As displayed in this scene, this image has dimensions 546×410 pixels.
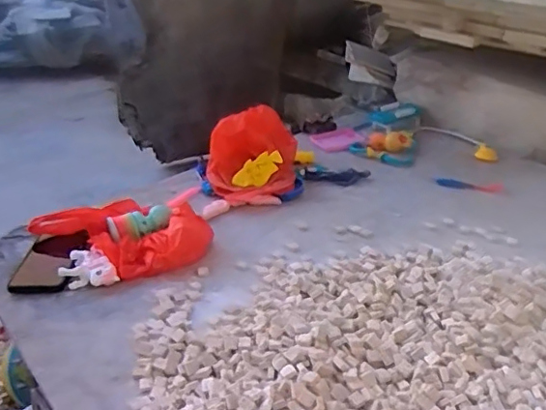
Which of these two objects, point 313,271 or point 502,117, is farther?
point 502,117

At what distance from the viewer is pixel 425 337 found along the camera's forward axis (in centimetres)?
68.2

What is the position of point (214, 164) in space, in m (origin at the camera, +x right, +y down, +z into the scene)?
(-0.115, -0.078, 1.092)

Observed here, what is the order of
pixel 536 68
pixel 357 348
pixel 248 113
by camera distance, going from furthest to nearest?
1. pixel 536 68
2. pixel 248 113
3. pixel 357 348

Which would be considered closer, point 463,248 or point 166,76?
point 463,248

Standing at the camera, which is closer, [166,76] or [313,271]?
[313,271]

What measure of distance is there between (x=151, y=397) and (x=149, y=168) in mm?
1832

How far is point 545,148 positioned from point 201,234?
0.76 meters

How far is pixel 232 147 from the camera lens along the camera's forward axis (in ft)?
3.57

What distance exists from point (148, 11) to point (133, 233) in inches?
31.42

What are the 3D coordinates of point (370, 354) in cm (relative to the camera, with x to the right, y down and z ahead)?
(11.5, 17.5, 65.5)

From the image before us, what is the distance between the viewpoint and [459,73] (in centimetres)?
125.5

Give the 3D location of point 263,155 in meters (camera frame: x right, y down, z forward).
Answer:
(-0.019, -0.097, 1.092)

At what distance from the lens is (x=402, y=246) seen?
2.967 feet

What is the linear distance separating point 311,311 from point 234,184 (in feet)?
1.36

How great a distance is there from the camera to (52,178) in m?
2.33

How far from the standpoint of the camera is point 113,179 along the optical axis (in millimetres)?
2391

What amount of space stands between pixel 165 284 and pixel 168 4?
2.989 ft

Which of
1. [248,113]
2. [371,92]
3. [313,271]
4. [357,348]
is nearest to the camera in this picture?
[357,348]

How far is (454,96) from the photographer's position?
1.28 meters

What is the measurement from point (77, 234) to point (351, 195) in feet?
1.67

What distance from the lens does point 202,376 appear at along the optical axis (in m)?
0.65

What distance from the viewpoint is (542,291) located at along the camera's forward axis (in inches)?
27.72
